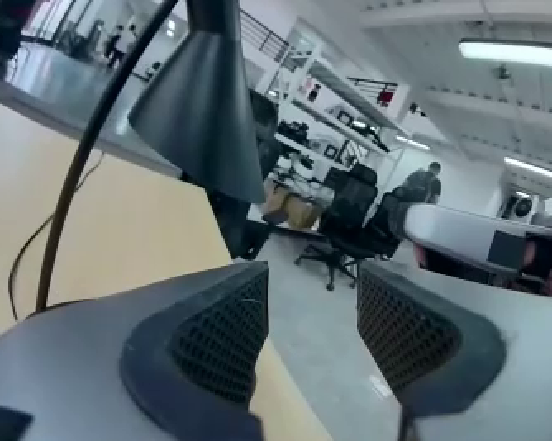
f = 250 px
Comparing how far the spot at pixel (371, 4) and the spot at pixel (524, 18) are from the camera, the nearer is the spot at pixel (524, 18).
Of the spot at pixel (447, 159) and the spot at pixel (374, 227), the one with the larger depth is the spot at pixel (447, 159).
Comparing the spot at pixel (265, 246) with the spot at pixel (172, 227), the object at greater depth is the spot at pixel (265, 246).
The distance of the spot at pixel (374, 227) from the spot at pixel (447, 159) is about 3.00 m.
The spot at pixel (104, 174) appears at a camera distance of 0.64 m.
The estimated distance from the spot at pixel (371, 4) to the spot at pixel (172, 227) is 2.95 m.
